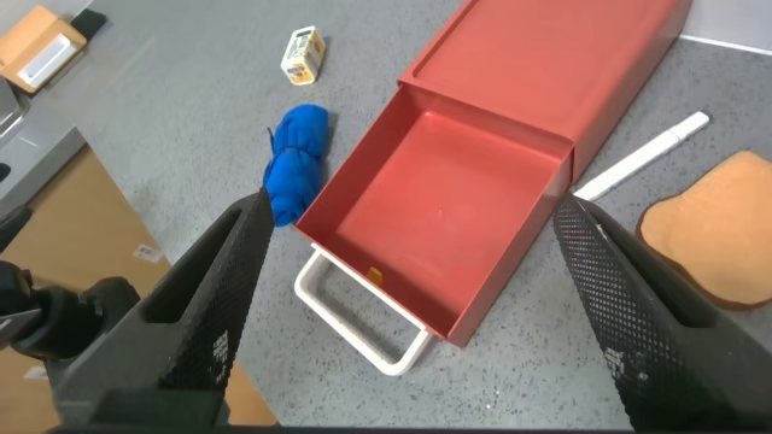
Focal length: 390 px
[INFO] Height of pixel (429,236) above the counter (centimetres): 0.0
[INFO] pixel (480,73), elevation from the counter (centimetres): 7.6
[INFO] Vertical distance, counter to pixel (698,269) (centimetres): 2.1
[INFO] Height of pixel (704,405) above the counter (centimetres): 27.2
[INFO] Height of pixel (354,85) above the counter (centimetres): 0.0
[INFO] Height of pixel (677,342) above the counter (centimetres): 26.9
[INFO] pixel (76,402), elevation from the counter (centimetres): 31.0
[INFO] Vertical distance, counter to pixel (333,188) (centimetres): 5.2
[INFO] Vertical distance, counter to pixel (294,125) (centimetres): 4.8
